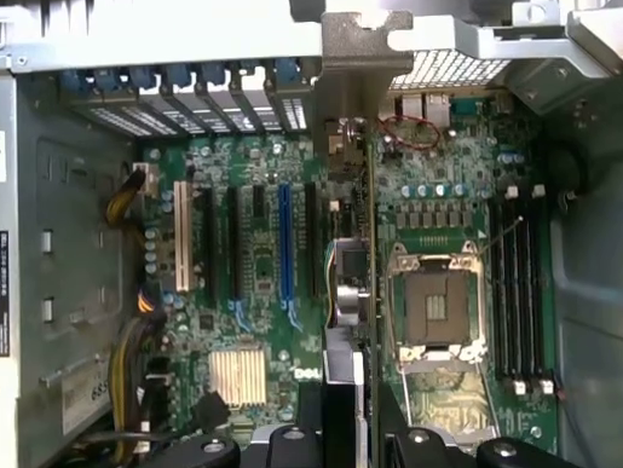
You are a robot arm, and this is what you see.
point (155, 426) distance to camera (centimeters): 37.0
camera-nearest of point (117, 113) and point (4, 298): point (4, 298)
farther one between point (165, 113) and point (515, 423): point (515, 423)
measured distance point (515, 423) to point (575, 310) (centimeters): 10.4
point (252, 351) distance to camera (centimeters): 38.1
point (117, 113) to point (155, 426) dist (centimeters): 23.7
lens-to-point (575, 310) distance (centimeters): 34.5
